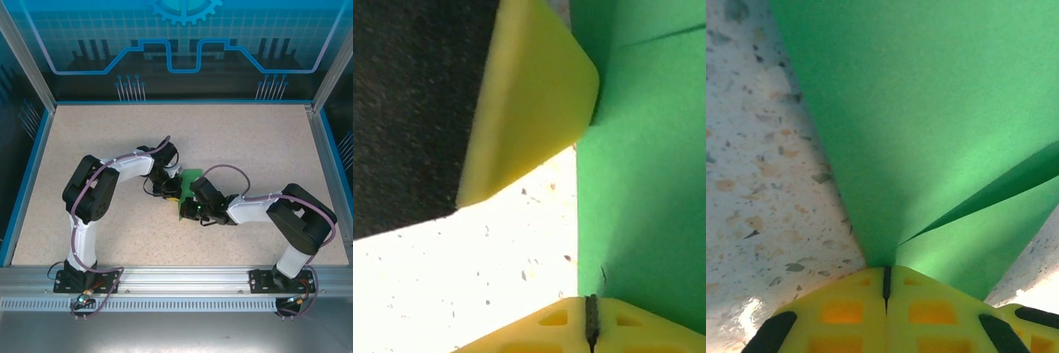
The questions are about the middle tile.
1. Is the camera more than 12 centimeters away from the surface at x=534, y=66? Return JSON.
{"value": false}
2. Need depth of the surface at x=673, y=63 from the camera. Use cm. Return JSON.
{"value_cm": 7.8}
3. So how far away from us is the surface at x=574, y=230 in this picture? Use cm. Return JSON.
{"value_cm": 10.3}
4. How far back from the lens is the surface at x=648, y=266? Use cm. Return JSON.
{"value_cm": 8.7}
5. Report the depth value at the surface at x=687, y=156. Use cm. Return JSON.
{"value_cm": 7.8}
